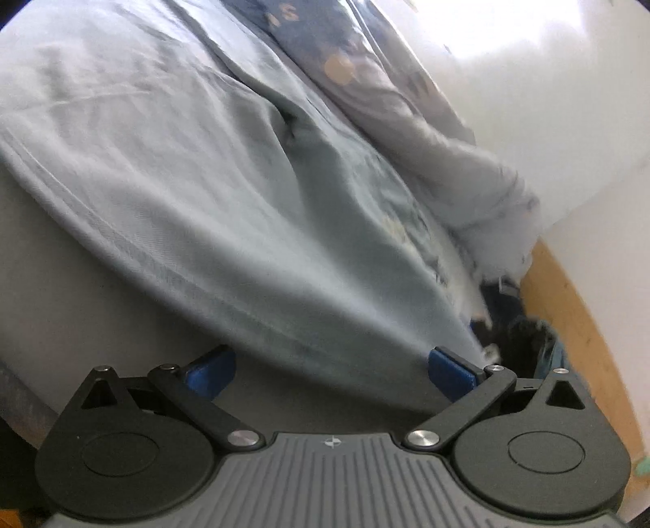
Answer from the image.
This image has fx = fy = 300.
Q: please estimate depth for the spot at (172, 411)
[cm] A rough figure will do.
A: 7cm or so.
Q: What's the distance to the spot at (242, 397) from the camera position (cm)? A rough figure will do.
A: About 15cm.
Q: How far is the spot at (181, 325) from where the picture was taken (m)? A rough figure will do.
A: Roughly 0.14m.
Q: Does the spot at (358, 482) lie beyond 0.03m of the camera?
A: Yes.
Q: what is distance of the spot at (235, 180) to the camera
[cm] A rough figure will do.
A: 21cm.
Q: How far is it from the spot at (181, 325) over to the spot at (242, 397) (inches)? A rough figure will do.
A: I'd say 2in.
